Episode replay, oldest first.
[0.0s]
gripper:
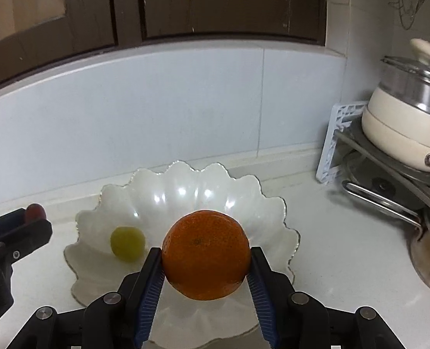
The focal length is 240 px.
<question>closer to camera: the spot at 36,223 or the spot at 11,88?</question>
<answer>spot at 36,223</answer>
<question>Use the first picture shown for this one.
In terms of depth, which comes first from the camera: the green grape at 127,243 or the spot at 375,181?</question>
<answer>green grape at 127,243</answer>
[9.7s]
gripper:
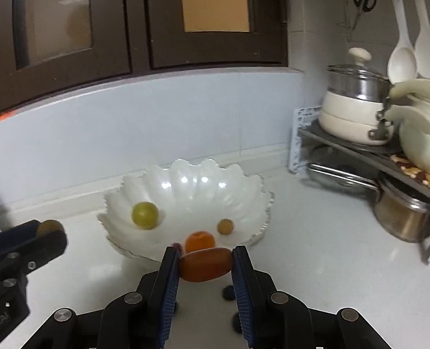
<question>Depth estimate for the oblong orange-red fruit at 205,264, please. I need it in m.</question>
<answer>0.113</answer>
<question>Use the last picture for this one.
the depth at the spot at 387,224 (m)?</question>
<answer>0.365</answer>
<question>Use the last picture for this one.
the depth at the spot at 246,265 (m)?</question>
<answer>0.100</answer>
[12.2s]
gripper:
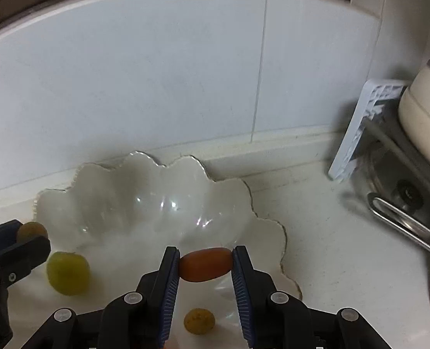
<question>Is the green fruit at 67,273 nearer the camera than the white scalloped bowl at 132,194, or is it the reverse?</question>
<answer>green fruit</answer>
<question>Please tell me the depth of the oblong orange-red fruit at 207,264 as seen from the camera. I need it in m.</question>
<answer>0.113</answer>
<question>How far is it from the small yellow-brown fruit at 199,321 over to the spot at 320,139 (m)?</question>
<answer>0.298</answer>
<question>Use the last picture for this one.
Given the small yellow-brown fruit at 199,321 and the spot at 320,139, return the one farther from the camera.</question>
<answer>spot at 320,139</answer>
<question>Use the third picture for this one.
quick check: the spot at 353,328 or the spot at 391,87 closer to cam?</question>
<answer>spot at 353,328</answer>
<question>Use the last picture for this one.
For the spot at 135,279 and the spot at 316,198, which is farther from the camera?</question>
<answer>spot at 316,198</answer>
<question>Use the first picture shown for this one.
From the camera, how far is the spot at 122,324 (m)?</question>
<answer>0.063</answer>
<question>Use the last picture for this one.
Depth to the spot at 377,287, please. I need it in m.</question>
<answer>0.219</answer>
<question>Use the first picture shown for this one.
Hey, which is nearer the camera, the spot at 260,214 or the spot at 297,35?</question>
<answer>spot at 260,214</answer>
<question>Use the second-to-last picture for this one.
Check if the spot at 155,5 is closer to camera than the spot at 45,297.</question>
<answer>no</answer>
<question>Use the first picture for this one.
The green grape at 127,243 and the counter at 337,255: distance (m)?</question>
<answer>0.303</answer>
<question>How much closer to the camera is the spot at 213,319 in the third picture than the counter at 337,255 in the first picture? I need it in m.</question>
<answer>0.129</answer>
